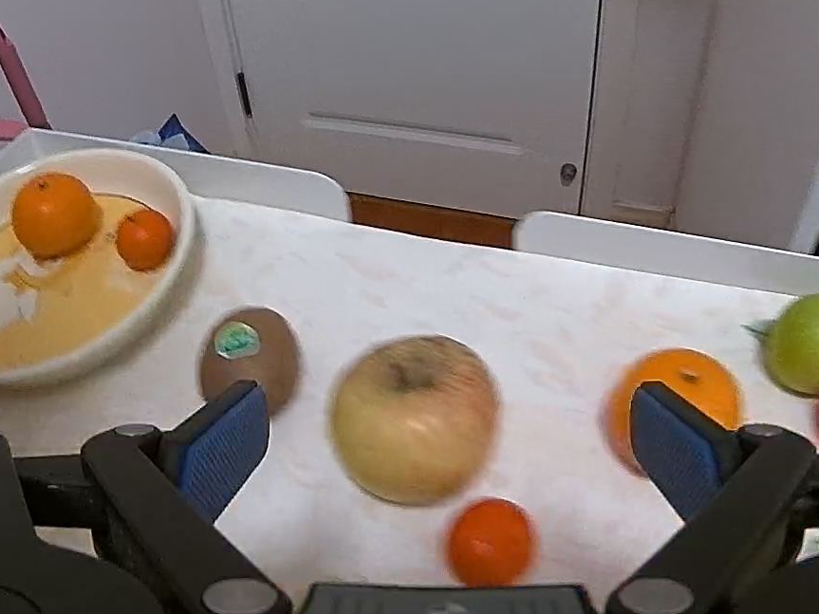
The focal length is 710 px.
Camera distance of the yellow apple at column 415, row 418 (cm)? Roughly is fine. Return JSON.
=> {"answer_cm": 27}
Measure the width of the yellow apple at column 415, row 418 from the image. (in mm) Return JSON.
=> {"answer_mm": 71}
